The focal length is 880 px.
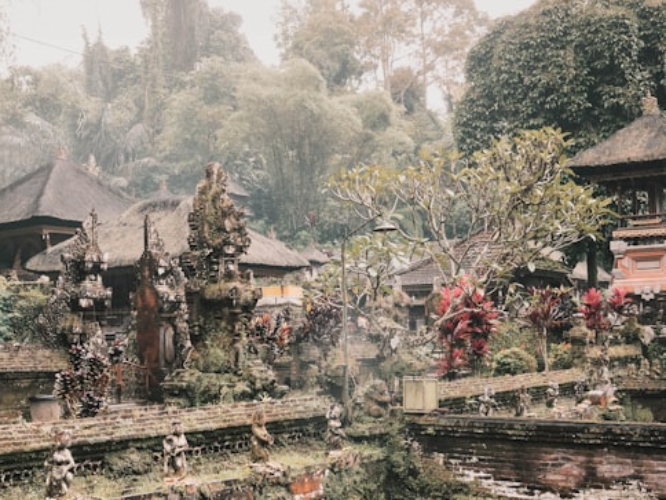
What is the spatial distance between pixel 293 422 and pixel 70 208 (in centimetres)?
2089

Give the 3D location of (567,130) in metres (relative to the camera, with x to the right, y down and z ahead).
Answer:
(8.86, -4.56, 35.30)

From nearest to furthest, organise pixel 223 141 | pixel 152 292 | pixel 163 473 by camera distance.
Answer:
pixel 163 473
pixel 152 292
pixel 223 141

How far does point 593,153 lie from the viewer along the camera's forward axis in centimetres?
2852

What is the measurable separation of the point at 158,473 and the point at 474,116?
96.8 feet

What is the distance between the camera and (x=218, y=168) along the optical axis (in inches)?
687

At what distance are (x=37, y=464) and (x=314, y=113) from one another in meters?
39.9

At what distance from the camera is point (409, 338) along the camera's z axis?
20188 mm

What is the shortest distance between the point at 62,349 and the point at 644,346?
13.5 meters

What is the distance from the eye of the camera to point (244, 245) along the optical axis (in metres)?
16.9

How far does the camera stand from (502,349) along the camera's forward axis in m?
22.7

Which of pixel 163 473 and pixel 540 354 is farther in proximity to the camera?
pixel 540 354

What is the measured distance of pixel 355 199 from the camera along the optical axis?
958 inches

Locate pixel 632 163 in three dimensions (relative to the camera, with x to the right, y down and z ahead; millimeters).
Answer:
(8782, -2552, 27589)

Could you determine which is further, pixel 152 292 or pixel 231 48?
pixel 231 48

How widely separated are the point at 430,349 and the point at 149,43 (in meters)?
54.5

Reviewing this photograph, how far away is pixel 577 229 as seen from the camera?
24330 millimetres

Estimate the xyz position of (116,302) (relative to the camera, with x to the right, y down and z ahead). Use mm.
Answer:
(-7049, 1698, 28056)

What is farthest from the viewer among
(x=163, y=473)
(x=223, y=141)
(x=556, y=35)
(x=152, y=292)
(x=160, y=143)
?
(x=160, y=143)

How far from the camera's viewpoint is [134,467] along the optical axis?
11.2 m

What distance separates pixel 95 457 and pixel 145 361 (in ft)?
21.4

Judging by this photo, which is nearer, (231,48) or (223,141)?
(223,141)

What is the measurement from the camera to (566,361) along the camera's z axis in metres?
21.8
